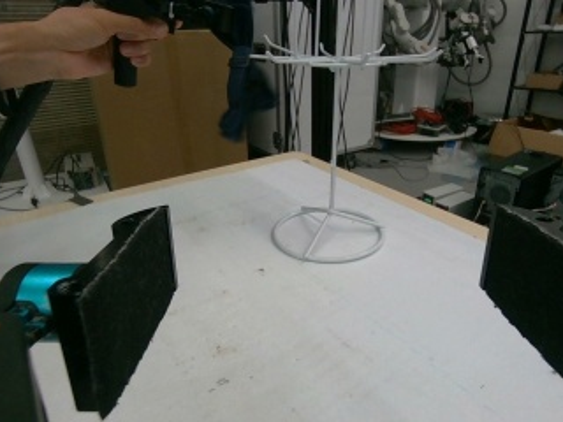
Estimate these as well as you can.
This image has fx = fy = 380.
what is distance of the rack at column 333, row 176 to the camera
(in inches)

Estimated at 17.9 inches.

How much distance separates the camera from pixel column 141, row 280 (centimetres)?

Around 8.0 centimetres.

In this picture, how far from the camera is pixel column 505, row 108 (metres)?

2.970 metres or so.

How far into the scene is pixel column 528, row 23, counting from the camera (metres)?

Somewhere near 2.777 metres.

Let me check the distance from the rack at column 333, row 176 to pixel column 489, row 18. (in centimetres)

Approximately 321.0 centimetres.

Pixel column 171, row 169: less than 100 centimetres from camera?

no

